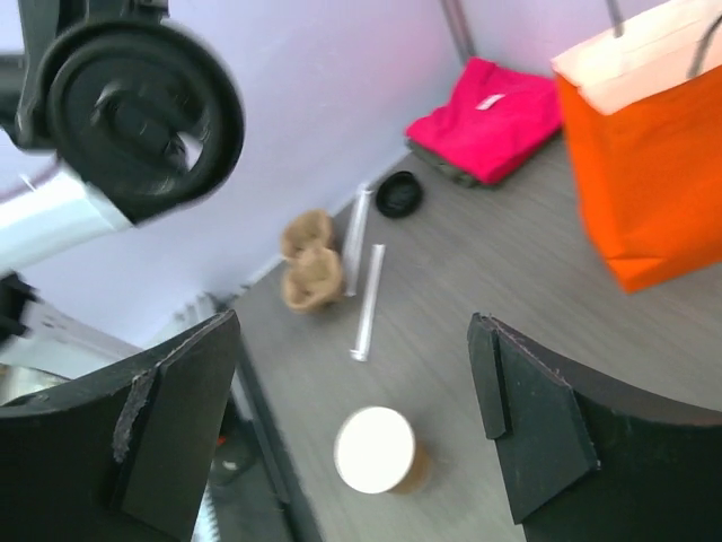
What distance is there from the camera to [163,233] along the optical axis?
820 millimetres

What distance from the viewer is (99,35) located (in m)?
0.189

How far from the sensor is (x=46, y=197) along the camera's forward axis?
371 mm

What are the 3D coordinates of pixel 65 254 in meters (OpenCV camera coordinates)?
(-0.518, -0.028, 0.763)

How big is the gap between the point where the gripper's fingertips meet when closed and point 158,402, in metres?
0.072

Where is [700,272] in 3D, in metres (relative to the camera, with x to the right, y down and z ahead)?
(0.389, 0.002, 0.503)

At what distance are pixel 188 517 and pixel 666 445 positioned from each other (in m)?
0.103

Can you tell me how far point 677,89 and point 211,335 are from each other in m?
0.385

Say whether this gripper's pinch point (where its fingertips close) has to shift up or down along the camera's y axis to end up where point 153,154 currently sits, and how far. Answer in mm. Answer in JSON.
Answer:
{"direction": "up", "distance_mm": 72}

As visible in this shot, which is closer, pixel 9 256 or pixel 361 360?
pixel 9 256

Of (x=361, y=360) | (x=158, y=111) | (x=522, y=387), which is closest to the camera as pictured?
(x=522, y=387)

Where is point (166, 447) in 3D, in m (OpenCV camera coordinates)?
(-0.042, 0.038, 0.094)

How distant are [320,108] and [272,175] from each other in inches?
6.11

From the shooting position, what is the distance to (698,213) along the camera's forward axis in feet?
1.414

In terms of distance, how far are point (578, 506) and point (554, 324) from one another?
1.681 ft

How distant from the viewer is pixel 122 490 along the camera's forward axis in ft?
0.255

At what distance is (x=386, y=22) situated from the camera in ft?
2.563

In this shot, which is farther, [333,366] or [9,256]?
[333,366]

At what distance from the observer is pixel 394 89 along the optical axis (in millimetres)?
863

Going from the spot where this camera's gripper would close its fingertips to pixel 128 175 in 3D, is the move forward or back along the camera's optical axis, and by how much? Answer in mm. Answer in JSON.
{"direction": "forward", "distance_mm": 56}

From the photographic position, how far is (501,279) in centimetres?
62.0

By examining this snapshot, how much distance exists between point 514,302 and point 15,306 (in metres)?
0.585

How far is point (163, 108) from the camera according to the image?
0.643 ft

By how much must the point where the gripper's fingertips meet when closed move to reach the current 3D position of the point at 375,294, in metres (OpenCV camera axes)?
(0.023, 0.020, 0.562)

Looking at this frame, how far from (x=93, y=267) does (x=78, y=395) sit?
847 mm

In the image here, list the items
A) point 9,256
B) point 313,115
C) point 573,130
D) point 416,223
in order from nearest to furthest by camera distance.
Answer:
point 9,256 < point 573,130 < point 416,223 < point 313,115

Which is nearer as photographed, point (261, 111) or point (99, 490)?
point (99, 490)
